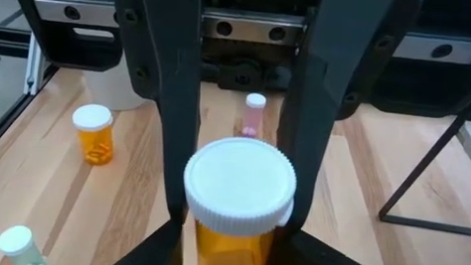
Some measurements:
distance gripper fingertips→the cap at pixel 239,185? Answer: 36 mm
